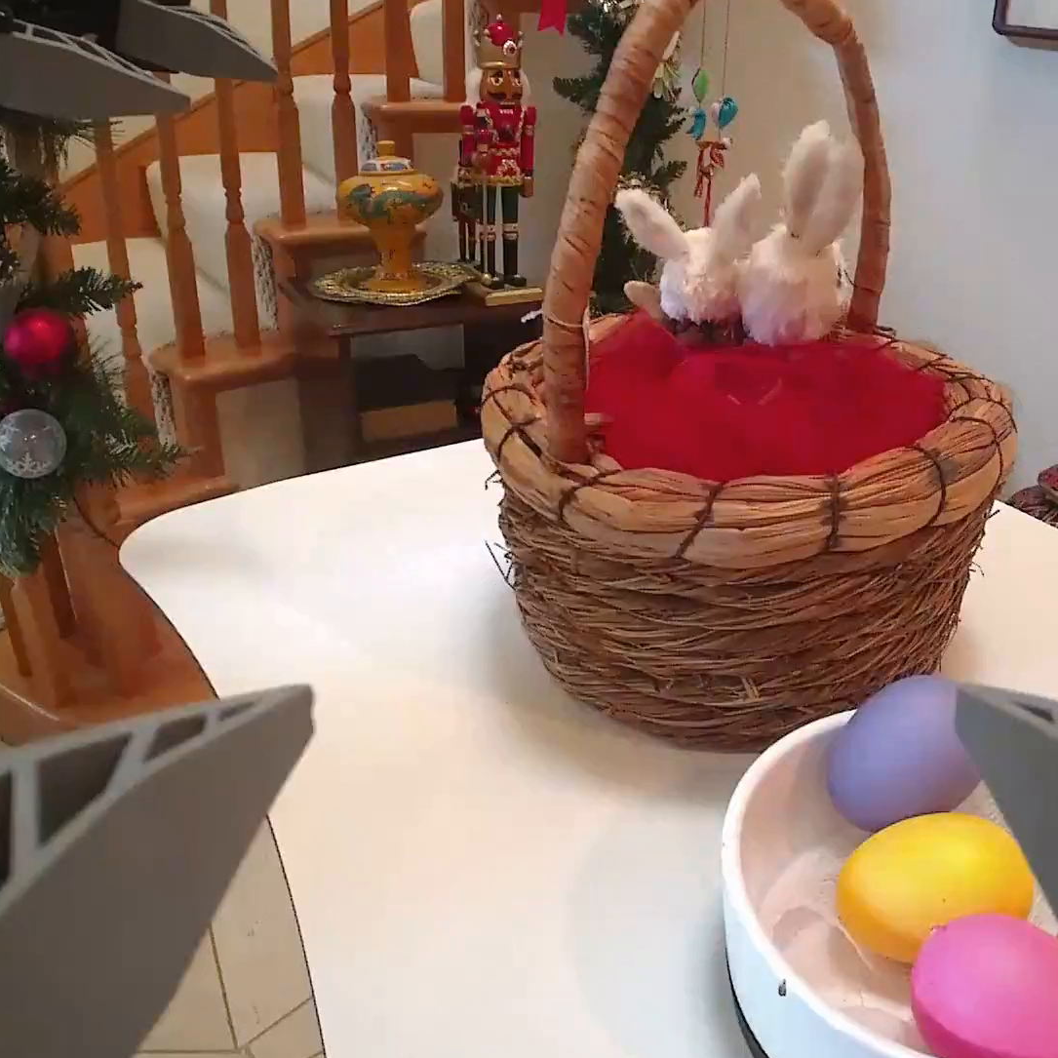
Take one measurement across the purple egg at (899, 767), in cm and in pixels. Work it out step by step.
True span ≈ 3.7 cm
Opposite edges: (879, 692), (912, 816)
Span in the image = √((912 − 879)² + (816 − 692)²) = 128 px
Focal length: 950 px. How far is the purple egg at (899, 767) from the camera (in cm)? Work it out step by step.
Depth = focal length × true span / span in the image = 950 × 3.7 / 128 = 27.5 cm
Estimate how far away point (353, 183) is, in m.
1.328
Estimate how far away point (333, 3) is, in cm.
141.5
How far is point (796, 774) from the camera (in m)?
0.295
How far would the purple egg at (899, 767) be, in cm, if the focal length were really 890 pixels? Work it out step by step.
Depth = focal length × true span / span in the image = 890 × 3.7 / 128 = 25.7 cm
